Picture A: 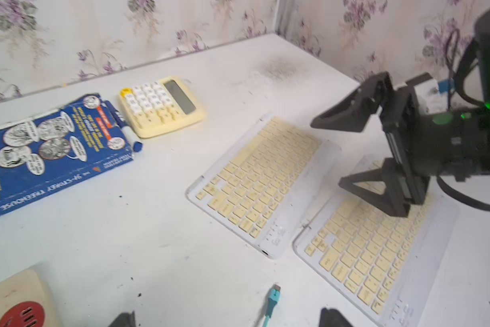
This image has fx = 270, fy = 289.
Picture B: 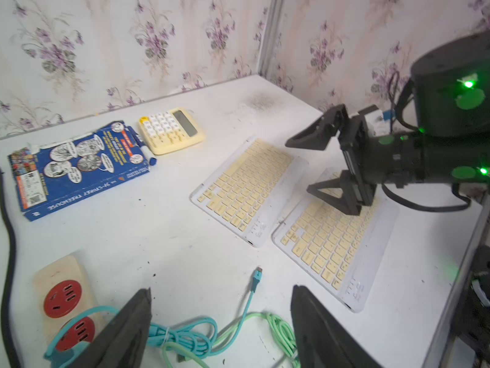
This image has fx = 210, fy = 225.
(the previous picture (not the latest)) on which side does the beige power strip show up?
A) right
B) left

B)

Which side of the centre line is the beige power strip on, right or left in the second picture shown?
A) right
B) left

B)

